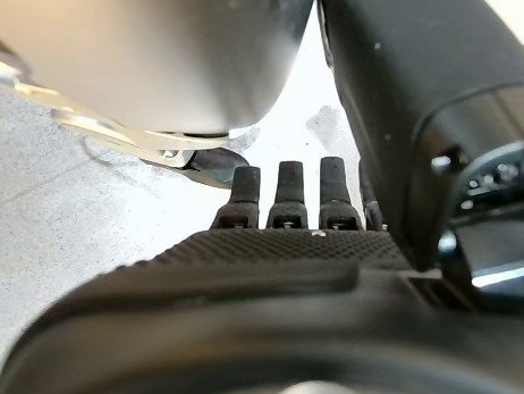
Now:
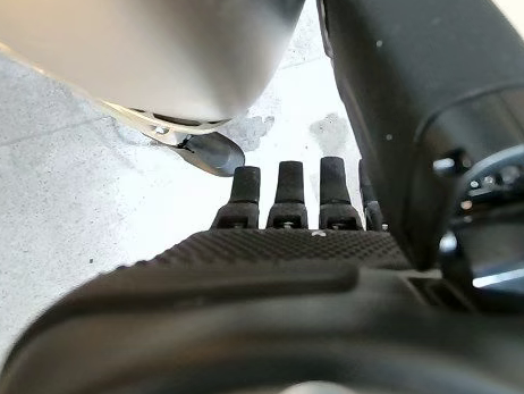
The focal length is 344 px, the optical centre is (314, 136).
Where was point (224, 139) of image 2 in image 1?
[225, 152]
